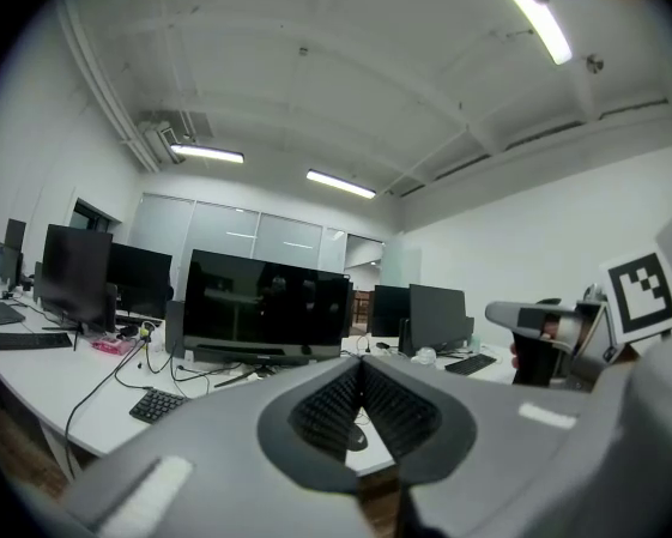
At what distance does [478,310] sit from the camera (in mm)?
1903

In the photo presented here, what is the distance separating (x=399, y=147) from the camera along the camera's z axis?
8.509 ft

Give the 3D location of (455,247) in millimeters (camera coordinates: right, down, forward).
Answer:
(1839, -339, 2420)

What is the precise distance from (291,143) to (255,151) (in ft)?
2.491

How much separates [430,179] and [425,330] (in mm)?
3319

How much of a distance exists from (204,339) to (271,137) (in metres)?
3.405

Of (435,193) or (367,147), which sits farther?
(435,193)

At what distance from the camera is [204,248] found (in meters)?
2.679

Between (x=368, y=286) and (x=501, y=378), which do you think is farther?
(x=368, y=286)

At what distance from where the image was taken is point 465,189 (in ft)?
7.817

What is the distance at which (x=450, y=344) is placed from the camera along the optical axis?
1.110 metres

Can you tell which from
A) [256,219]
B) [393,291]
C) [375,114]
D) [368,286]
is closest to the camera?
[393,291]

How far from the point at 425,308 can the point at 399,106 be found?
2.566 meters

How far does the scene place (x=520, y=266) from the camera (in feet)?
4.848

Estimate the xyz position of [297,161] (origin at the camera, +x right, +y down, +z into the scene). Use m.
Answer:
(-0.787, -2.132, 3.255)

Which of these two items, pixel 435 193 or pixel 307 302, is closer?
pixel 307 302

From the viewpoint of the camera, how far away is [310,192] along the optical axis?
3.336 m

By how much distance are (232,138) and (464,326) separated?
14.212 ft

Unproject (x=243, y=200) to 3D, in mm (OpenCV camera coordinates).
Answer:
(-1642, -1200, 2934)

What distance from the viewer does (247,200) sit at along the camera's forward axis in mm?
2957

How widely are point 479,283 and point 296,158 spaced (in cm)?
382.2

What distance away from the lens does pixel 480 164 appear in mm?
2062

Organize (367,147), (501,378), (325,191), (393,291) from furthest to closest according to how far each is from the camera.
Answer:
(325,191), (367,147), (393,291), (501,378)
